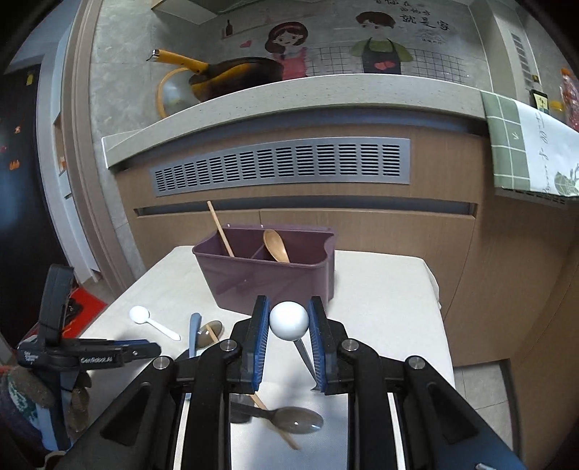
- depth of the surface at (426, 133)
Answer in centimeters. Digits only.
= 28.6
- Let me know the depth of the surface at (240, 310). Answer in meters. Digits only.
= 0.319
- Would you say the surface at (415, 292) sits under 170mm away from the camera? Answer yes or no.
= No.
